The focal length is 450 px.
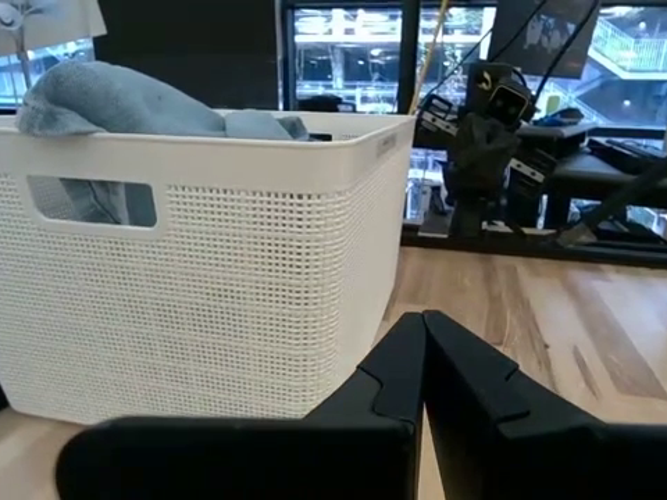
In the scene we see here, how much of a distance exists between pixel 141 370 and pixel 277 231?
167mm

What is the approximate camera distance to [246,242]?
26.6 cm

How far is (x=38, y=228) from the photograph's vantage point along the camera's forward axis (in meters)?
0.310

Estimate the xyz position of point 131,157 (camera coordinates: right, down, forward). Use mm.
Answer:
(-115, -53, 266)

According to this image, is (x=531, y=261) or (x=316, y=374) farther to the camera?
(x=531, y=261)

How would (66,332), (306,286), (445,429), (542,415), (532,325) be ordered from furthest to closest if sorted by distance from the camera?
(532,325)
(66,332)
(306,286)
(445,429)
(542,415)

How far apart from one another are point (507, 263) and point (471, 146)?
21.1 centimetres

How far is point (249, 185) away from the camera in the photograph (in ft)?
0.824

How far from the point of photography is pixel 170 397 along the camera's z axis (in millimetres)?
339

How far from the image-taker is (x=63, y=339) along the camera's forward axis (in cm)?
34.8

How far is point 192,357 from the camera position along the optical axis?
317 mm

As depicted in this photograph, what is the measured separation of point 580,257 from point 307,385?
566 mm

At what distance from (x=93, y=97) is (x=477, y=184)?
56.4 centimetres

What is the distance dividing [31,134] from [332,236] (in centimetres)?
16.9

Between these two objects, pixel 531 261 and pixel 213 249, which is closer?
pixel 213 249

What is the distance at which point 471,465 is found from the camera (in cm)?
6.3

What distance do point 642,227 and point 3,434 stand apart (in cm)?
91.4

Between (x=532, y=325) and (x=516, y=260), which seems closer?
(x=532, y=325)

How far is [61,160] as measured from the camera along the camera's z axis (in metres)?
0.280

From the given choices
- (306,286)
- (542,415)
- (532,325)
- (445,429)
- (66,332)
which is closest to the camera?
(542,415)

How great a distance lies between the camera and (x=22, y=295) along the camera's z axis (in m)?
0.340

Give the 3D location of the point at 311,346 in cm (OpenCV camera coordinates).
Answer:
(-1.3, 6.0, 28.2)

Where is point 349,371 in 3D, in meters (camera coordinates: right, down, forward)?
(0.013, 0.093, 0.344)
